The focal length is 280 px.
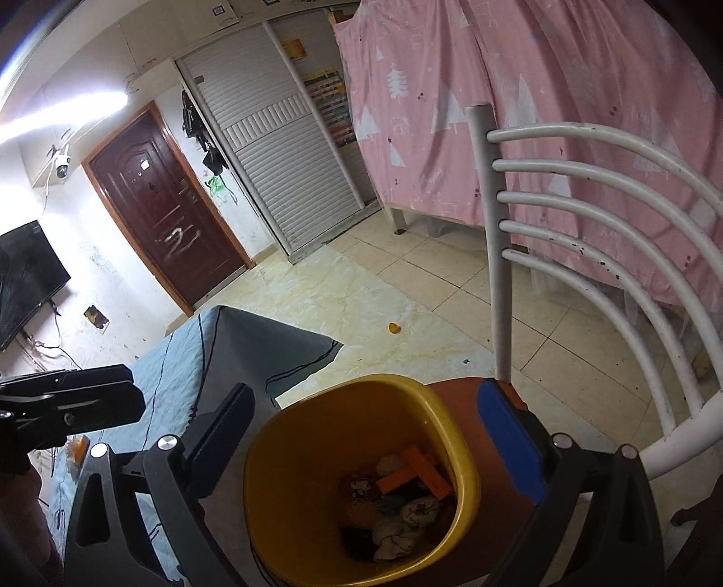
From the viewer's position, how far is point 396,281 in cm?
150.2

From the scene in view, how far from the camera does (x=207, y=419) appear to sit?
8.4 centimetres

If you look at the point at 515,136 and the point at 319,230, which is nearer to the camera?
the point at 515,136

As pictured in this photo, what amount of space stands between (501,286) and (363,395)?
22.6cm

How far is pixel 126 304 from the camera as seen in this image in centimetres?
182.1

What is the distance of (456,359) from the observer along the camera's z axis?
100.2cm

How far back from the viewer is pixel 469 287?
1237mm

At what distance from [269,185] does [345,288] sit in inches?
39.23

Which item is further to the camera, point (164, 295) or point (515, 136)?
point (164, 295)

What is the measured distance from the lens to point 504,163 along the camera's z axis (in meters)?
0.23

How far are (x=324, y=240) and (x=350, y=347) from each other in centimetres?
122.7

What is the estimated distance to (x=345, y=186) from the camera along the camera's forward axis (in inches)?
83.32

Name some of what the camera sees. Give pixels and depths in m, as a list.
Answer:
- bin (289, 425): 0.304 m

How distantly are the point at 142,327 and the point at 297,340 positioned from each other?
2.41 m

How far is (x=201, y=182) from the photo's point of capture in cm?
202.2

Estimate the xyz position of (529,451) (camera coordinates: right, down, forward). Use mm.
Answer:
(51, 44, 65)

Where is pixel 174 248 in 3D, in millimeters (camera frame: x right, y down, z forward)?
(-1804, -575, 2167)

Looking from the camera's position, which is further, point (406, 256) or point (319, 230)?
point (319, 230)
